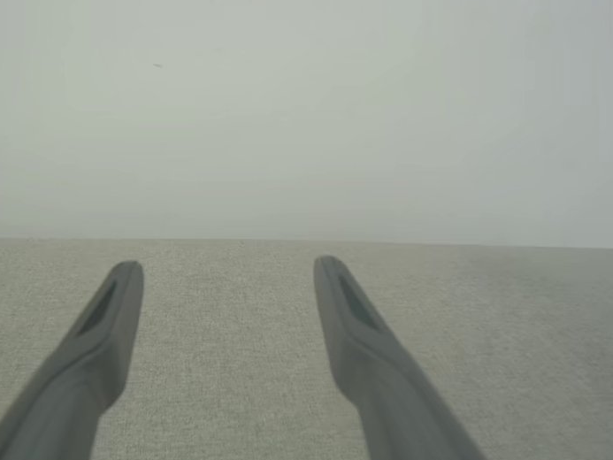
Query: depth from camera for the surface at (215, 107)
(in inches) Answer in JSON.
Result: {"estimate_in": 21.9}
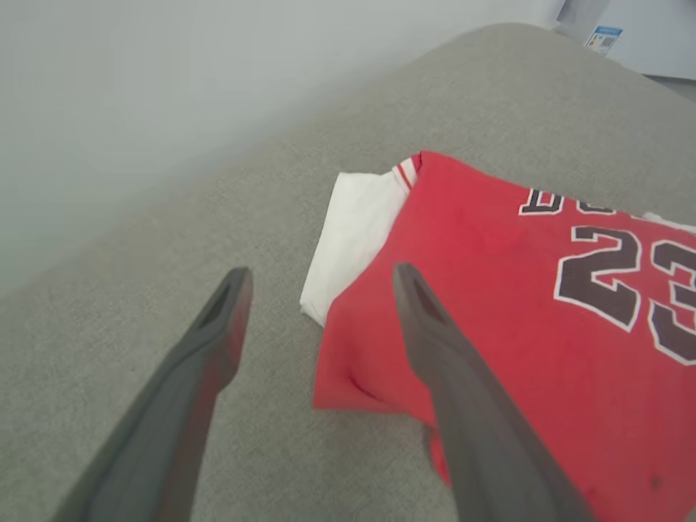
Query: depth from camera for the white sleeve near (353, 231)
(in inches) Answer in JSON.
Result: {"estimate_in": 10.3}
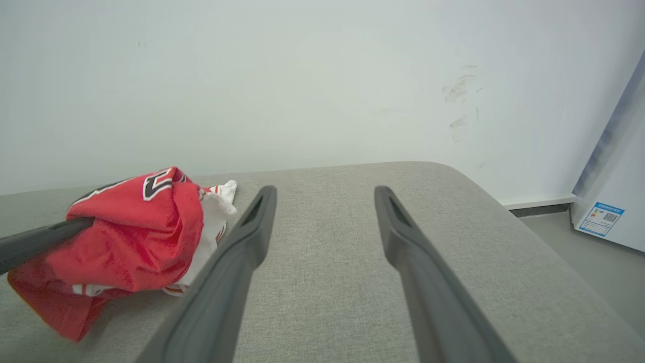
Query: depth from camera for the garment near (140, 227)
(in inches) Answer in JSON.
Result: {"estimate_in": 7.9}
